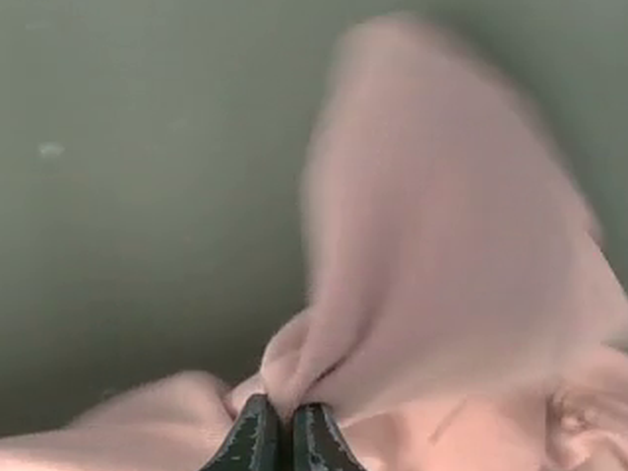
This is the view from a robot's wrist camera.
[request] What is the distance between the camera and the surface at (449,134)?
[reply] About 0.248 m.
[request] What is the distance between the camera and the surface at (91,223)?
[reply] About 0.327 m.
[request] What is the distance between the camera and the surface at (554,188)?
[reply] About 0.245 m.
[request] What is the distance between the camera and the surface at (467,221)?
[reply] About 0.232 m.
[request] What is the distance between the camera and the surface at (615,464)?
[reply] About 0.227 m.
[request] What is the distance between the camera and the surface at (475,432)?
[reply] About 0.237 m.
